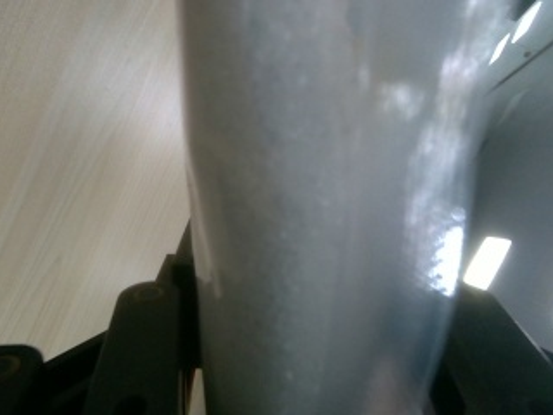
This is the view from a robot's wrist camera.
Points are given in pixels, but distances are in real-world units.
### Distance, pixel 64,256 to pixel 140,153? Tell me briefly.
Pixel 64,256 and pixel 140,153 sit about 9.9 cm from each other.

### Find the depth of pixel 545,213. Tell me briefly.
The distance between the lens and pixel 545,213 is 282.2 cm.

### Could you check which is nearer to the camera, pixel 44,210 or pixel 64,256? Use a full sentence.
Comparing pixel 44,210 with pixel 64,256, the nearer to the camera is pixel 44,210.

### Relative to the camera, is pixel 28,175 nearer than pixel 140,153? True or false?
true

